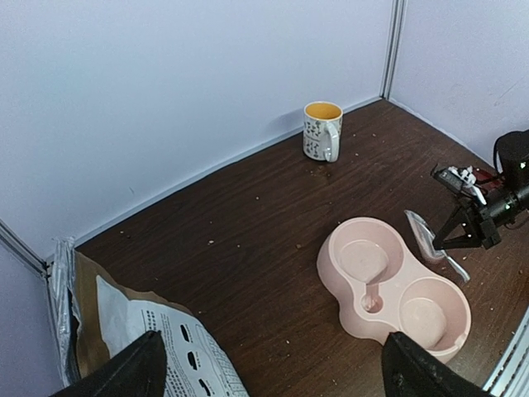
> Please find the distance between the pink plastic double bowl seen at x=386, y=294 and the gripper's fingertips.
13.6 inches
